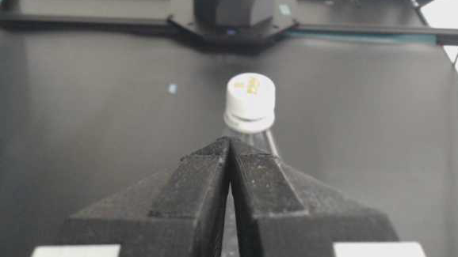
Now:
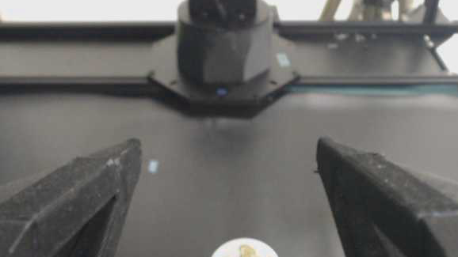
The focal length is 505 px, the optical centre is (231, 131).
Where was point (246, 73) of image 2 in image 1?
[253, 16]
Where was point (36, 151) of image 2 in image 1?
[76, 73]
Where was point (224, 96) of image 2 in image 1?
[233, 35]
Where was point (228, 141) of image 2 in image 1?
[236, 72]
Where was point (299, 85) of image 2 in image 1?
[298, 30]
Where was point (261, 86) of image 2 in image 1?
[265, 29]
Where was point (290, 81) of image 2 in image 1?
[290, 27]
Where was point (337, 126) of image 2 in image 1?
[328, 64]
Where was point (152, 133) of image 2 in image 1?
[172, 64]
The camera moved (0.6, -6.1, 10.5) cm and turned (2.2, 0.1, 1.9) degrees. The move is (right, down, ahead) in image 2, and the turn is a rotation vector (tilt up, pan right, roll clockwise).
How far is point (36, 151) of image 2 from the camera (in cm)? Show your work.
In image 1: (76, 73)
Lens distortion: small
Without the rotation = (76, 73) rotated by (-2.2, -0.1, -1.9) degrees = (74, 98)
Parallax in y = 98 - 151 = -53 px
Pixels from centre = 98 - 131 = -33 px
Depth = (focal length * move down - pixels from centre * move ahead) / parallax = (505 * (-6.1) - (-33) * 10.5) / (-53) = (-3080.5 - (-346.5)) / (-53) = -2734 / (-53) = 51.6 cm
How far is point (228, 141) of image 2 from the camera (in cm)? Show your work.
In image 1: (236, 72)
Lens distortion: small
Without the rotation = (236, 72) rotated by (-2.2, -0.1, -1.9) degrees = (233, 91)
Parallax in y = 91 - 141 = -50 px
Pixels from centre = 91 - 131 = -40 px
Depth = (focal length * move down - pixels from centre * move ahead) / parallax = (505 * (-6.1) - (-40) * 10.5) / (-50) = (-3080.5 - (-420)) / (-50) = -2660.5 / (-50) = 53.2 cm
